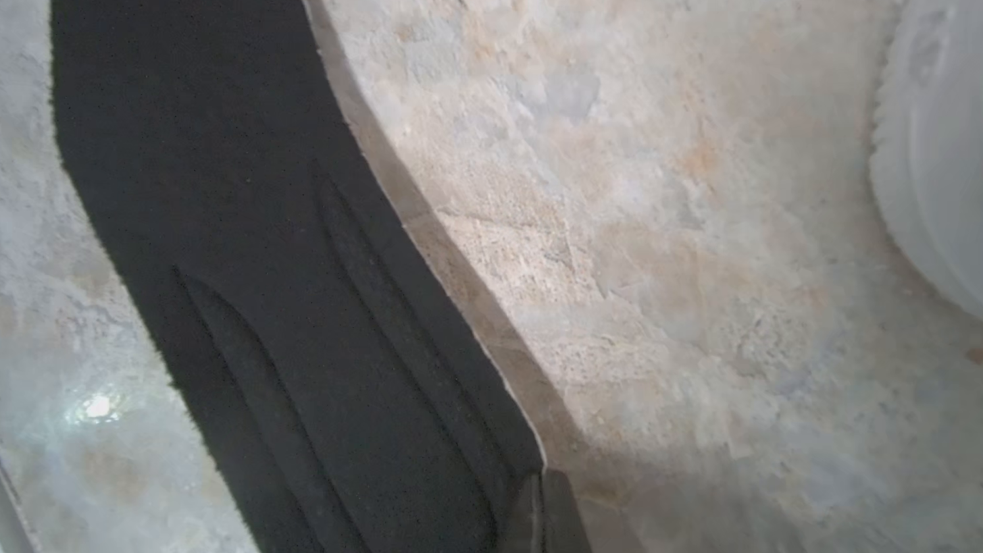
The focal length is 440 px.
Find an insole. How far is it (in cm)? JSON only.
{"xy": [256, 204], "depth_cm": 12.0}
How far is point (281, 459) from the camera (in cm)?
10.9
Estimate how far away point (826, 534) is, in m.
0.093
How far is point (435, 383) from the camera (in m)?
0.108
